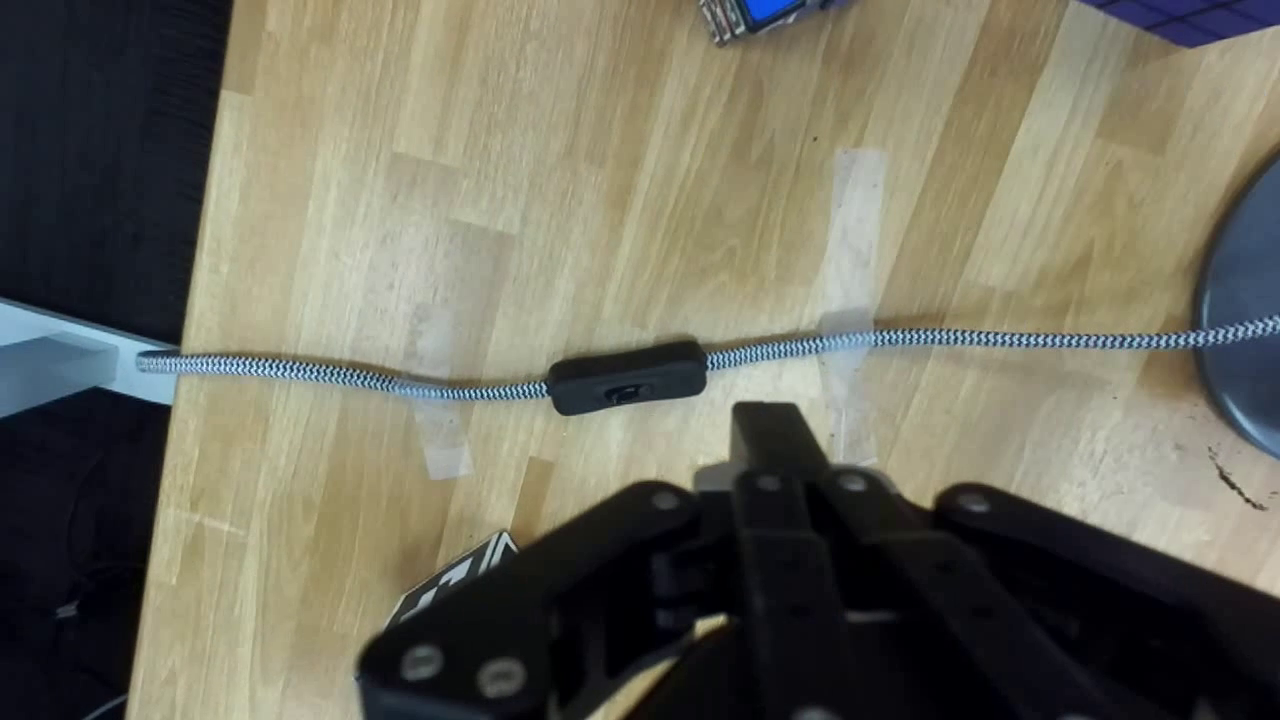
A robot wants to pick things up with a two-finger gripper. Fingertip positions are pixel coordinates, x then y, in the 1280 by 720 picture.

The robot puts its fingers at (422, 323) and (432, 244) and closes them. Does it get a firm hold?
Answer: No

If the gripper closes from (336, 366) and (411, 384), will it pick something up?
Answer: No

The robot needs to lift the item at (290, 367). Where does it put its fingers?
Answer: [[373, 338], [373, 412]]

